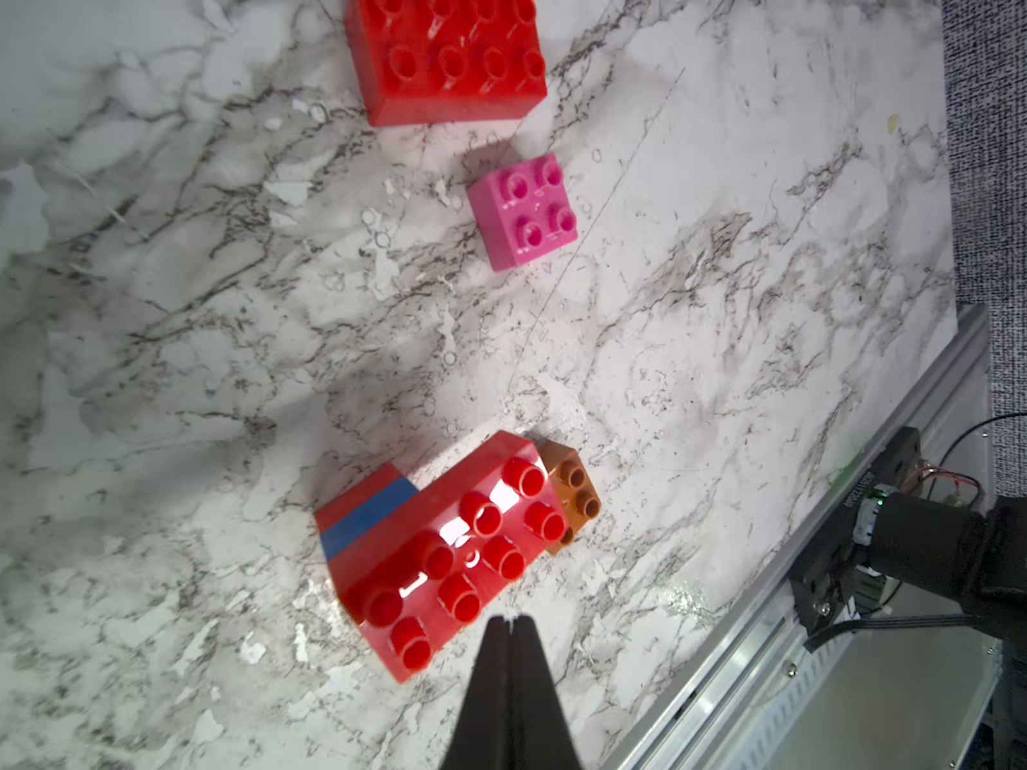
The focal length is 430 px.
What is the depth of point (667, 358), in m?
0.226
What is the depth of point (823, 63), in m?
0.267
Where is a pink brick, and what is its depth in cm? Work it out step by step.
Pixel: (520, 201)
Edges: (479, 228), (567, 197)
Span in the image = √((567 − 479)² + (228 − 197)²) = 93 px
Physical span ≈ 3.5 cm
Distance from the camera = focal length × physical span / span in the image = 430 × 3.5 / 93 = 16.2 cm
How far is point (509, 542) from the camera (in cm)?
12.5
